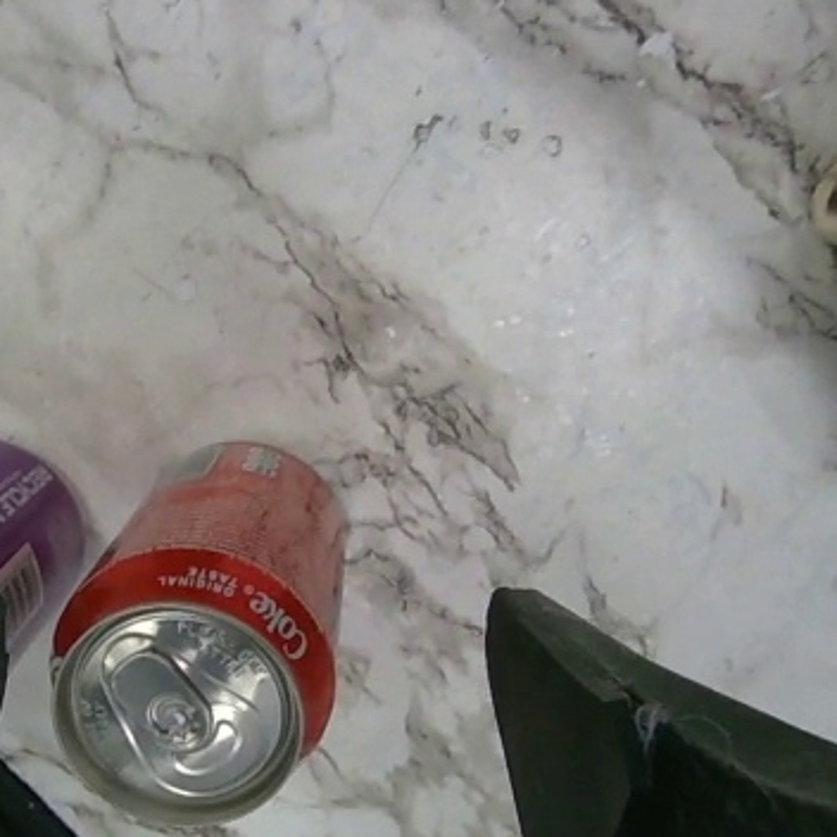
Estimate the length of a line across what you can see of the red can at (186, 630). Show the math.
True size ≈ 6.0 cm
Edge pixels: (59, 621), (334, 642)
Size in the image = √((334 − 59)² + (642 − 621)²) = 276 px
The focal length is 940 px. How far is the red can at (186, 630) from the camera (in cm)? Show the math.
Distance from the camera = focal length × true size / size in the image = 940 × 6.0 / 276 = 20.4 cm
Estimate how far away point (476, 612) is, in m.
0.309
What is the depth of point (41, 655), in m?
0.328
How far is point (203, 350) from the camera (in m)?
0.290
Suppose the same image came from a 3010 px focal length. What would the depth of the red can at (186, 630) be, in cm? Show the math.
Distance from the camera = focal length × true size / size in the image = 3010 × 6.0 / 276 = 65.4 cm
